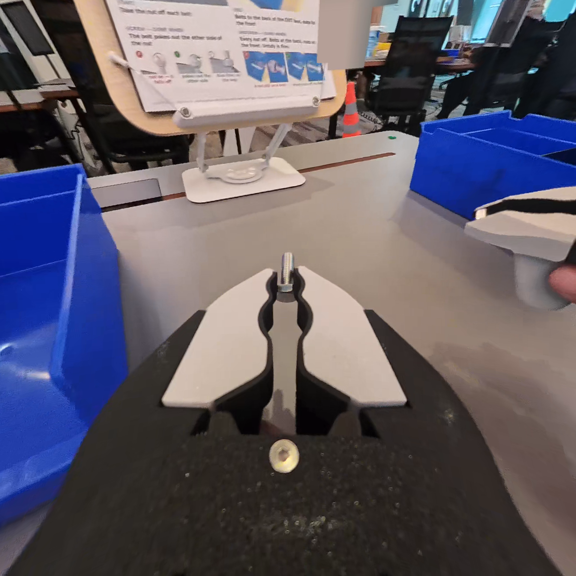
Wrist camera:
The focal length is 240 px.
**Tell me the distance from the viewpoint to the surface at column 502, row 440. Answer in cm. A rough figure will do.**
17cm from the camera.

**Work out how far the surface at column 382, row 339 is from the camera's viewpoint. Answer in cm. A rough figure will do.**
Its depth is about 8cm.

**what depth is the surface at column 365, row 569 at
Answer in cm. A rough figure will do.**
About 4cm from the camera.

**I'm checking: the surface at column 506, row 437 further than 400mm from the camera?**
No

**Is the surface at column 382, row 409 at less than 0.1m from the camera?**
Yes

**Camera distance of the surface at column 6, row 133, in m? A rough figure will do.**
1.65m, roughly.

